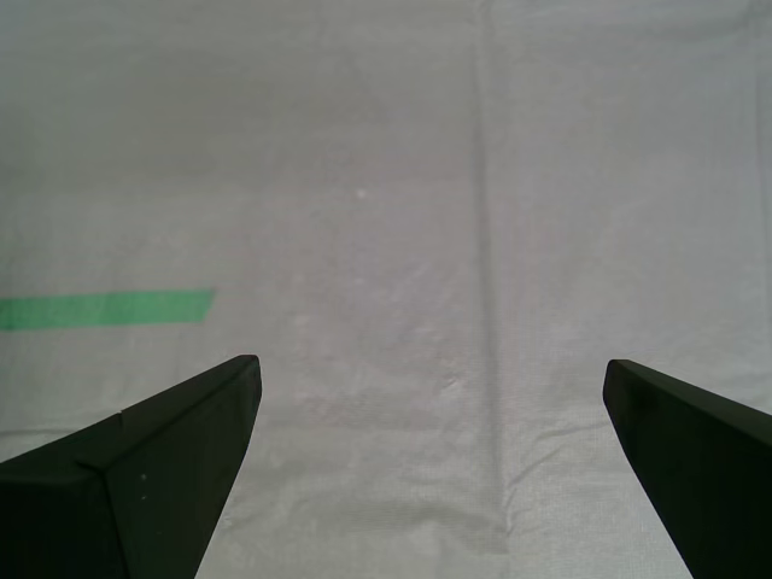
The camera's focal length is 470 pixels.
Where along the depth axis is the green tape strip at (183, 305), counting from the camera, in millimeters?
271

